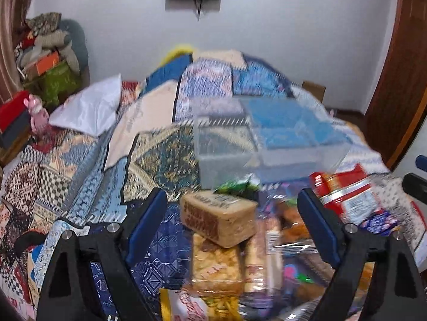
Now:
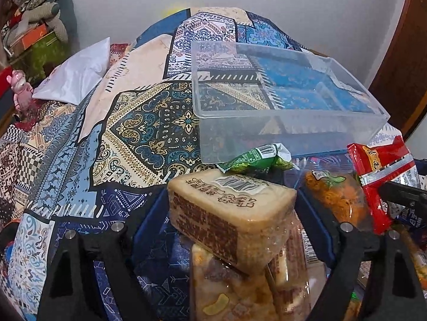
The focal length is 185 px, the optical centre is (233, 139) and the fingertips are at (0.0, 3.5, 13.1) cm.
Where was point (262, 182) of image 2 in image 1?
[238, 197]
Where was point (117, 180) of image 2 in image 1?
[142, 197]
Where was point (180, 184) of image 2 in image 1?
[187, 197]
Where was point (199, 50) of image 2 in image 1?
[200, 96]
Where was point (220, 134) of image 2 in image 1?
[214, 169]
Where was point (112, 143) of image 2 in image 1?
[137, 172]
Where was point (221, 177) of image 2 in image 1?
[212, 195]
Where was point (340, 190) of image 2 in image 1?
[295, 210]
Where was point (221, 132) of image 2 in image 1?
[214, 168]
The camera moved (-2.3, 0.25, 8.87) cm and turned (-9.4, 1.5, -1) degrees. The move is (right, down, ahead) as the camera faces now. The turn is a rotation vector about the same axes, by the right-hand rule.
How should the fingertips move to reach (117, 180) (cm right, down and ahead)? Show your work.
In image 1: (142, 197)
Lens distortion: too large to triangulate
Depth ≈ 15.8 cm
Right of the camera ≈ -11.9 cm
Down from the camera ≈ 4.2 cm
From the fingertips = (right, down, depth) - fingertips = (-11.9, 4.2, 15.8) - (0.0, 3.5, 13.1) = (-11.9, 0.7, 2.7) cm
Is that point where the fingertips would close? no
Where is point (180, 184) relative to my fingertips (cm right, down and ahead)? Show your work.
In image 1: (187, 197)
Lens distortion: too large to triangulate
Depth ≈ 11.1 cm
Right of the camera ≈ -3.3 cm
Down from the camera ≈ 2.8 cm
From the fingertips = (right, down, depth) - fingertips = (-3.3, 2.8, 11.1) - (0.0, 3.5, 13.1) = (-3.3, -0.7, -2.0) cm
Is that point where the fingertips would close? maybe
